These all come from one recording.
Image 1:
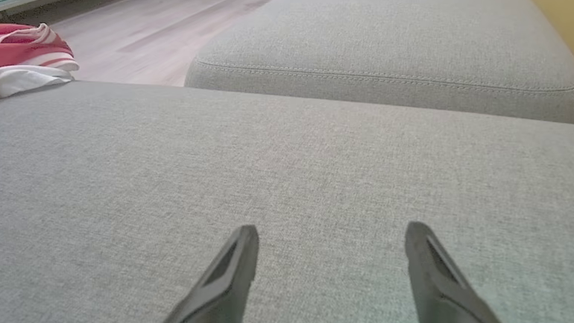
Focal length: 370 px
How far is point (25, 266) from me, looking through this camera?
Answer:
Roughly 166 millimeters.
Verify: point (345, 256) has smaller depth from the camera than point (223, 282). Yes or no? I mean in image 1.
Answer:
No.
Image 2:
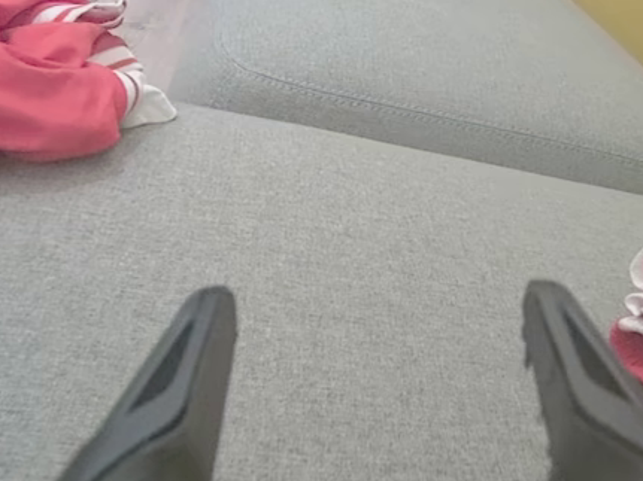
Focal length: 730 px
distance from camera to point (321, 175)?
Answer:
Roughly 402 millimeters.
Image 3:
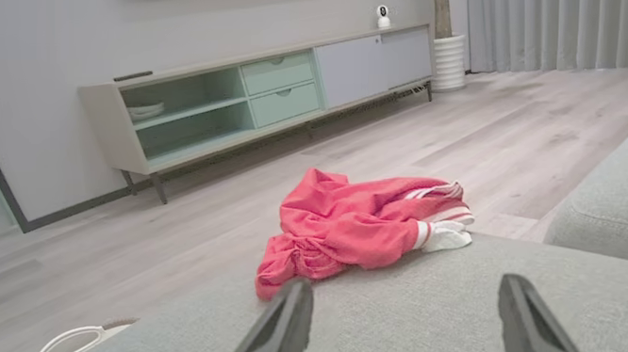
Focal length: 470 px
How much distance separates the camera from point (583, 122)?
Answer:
Roughly 2086 millimeters.
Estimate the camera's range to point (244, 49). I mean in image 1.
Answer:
Roughly 538 millimeters.
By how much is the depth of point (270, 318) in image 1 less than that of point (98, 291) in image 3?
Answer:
1348 millimeters.
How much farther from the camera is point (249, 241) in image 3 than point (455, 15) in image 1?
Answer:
1027 millimeters.
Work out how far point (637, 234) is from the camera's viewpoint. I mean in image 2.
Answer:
Roughly 421 millimeters.
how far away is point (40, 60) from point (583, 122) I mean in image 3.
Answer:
Roughly 2358 millimeters.
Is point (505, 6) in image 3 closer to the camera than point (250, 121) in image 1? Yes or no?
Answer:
No.
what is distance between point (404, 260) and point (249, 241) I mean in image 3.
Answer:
Roughly 1194 millimeters.
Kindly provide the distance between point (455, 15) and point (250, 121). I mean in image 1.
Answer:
Roughly 437 millimeters.
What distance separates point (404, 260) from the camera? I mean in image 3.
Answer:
Roughly 433 millimeters.
